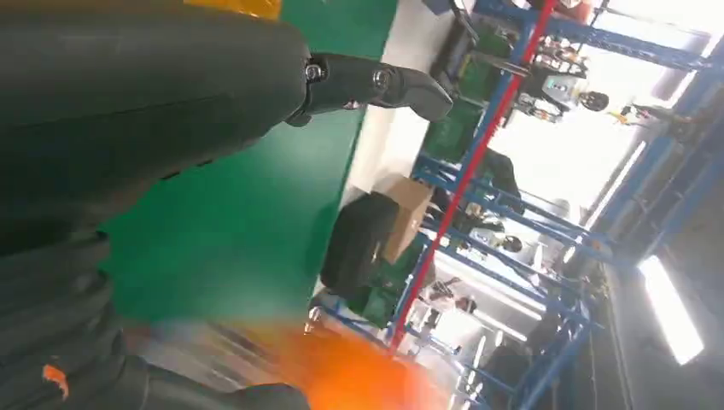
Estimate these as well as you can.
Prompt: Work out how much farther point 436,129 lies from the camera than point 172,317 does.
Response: 1.74 metres

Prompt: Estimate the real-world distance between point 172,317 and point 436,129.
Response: 1.98 metres

